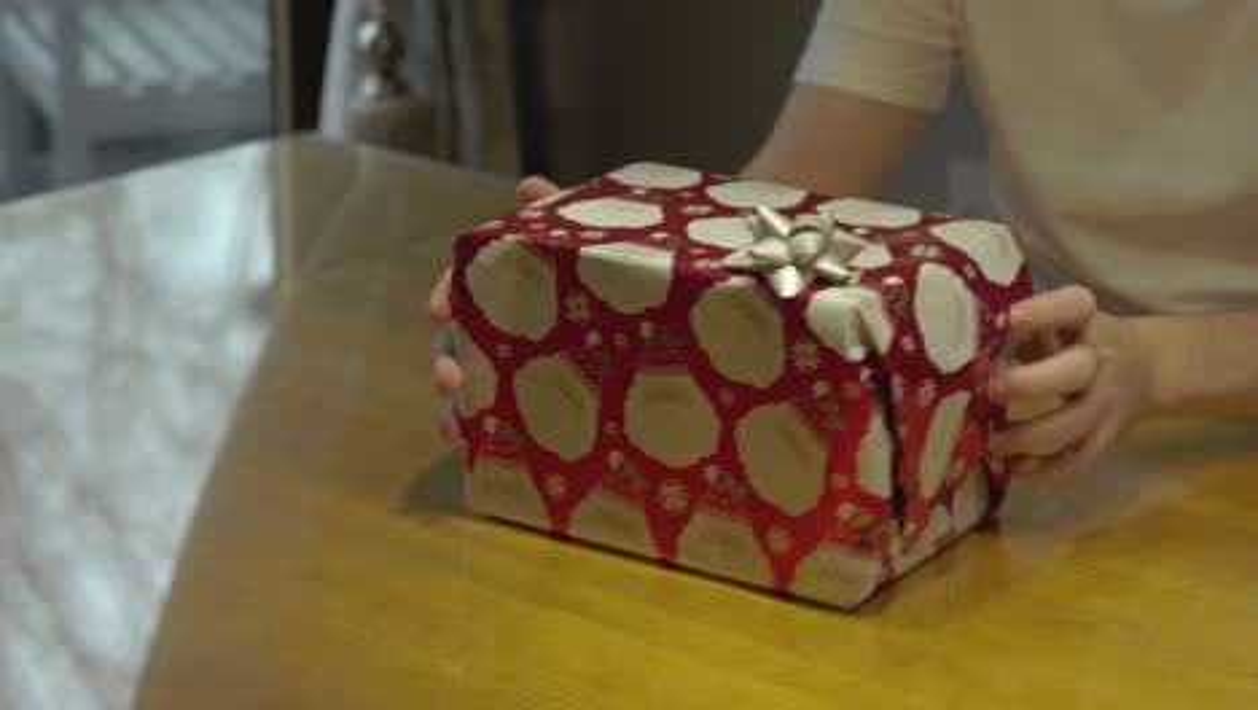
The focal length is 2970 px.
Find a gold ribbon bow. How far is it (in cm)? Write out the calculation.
Position in the image: (797, 251)
Endpoints: (727, 256), (856, 254)
Apparent span = √((856 − 727)² + (256 − 254)²) = 129 px
True span ≈ 6.9 cm
Depth = focal length × true span ÷ apparent span = 2970 × 6.9 ÷ 129 = 158.9 cm
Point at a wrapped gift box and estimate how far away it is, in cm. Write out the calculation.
Position in the image: (737, 375)
Endpoints: (463, 342), (1001, 412)
Apparent span = √((1001 − 463)² + (412 − 342)²) = 543 px
True span ≈ 29.9 cm
Depth = focal length × true span ÷ apparent span = 2970 × 29.9 ÷ 543 = 163.5 cm
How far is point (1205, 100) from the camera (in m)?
2.010
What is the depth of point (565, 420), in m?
1.689
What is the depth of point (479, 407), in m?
1.728
